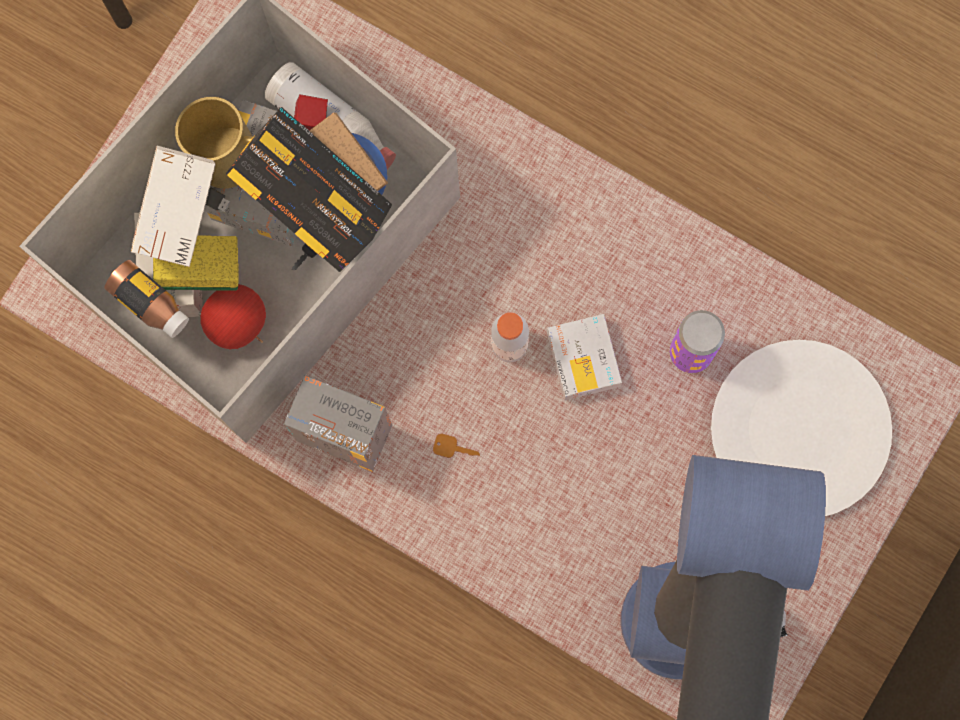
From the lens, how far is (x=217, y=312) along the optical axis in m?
2.32

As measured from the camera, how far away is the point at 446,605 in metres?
2.97

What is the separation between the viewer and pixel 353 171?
221.6cm

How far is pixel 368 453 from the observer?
2241mm

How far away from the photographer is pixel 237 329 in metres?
2.32

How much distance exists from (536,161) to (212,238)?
413 mm

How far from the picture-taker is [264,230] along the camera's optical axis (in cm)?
236.6

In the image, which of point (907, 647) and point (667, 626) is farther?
point (907, 647)

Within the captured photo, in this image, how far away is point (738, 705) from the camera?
1.70 metres

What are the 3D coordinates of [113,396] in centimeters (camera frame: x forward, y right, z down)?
(303.1, -56.7, 5.6)

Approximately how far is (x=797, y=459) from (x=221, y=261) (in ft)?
2.38

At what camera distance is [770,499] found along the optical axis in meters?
1.66

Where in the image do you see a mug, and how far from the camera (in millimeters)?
(213, 135), 2354 millimeters

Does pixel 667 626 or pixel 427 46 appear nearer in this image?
pixel 667 626

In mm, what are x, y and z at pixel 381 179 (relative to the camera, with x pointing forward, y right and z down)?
(2228, -112, -205)

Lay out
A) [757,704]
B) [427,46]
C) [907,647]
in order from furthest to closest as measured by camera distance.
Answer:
[427,46], [907,647], [757,704]

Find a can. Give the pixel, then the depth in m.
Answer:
(697, 341), 2.249 m

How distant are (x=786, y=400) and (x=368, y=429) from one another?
20.44 inches

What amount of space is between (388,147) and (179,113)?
270 millimetres
